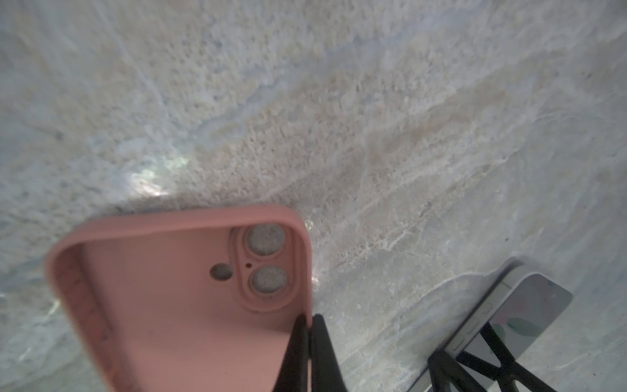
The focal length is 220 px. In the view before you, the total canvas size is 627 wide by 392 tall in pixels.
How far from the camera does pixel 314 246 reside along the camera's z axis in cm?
9.2

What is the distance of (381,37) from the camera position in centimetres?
7.0

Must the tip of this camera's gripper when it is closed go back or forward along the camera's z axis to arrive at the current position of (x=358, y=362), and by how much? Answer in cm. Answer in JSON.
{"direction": "forward", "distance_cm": 3.6}

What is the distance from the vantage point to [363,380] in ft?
0.455

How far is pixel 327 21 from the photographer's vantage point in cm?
6.5

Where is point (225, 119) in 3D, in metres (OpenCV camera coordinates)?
(-0.025, -0.023, 0.067)

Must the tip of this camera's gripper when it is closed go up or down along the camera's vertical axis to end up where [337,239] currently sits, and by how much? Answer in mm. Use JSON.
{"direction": "up", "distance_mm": 35}

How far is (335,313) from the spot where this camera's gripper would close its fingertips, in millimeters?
22

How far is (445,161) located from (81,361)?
162 millimetres

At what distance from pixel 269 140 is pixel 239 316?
0.225ft

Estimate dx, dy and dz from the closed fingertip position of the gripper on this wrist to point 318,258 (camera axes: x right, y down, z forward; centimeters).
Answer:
(0.6, -2.7, 0.1)

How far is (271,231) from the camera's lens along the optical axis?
0.084 m

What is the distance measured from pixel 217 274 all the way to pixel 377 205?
0.229ft

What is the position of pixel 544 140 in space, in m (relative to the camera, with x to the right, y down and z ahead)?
(0.115, -0.027, 0.106)

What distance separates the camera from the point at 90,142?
6.0 centimetres

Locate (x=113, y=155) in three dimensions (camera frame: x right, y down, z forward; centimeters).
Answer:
(-5.6, -1.2, 6.3)

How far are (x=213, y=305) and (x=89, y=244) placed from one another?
0.148 feet

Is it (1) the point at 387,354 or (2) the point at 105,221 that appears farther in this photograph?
(1) the point at 387,354

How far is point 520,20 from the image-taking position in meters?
0.081

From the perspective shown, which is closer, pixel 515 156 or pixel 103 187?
pixel 103 187

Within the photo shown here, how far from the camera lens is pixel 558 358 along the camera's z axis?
222 millimetres

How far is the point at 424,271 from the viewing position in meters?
0.117

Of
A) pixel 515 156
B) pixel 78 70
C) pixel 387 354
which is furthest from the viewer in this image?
pixel 387 354

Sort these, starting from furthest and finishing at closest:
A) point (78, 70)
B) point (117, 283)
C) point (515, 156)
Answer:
point (515, 156) > point (117, 283) > point (78, 70)

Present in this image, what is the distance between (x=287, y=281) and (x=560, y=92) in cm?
14.5

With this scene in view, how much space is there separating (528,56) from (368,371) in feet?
0.554
